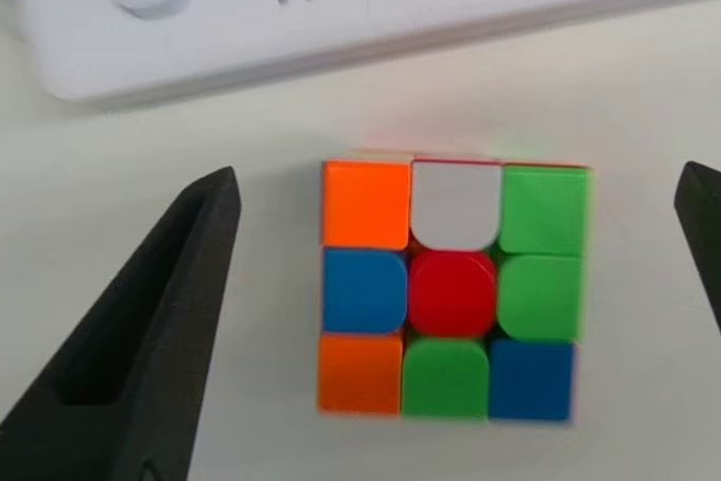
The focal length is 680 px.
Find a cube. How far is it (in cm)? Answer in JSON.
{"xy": [527, 365], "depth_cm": 14.6}
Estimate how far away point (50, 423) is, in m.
0.07
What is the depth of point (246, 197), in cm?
20.2
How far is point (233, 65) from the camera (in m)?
0.17
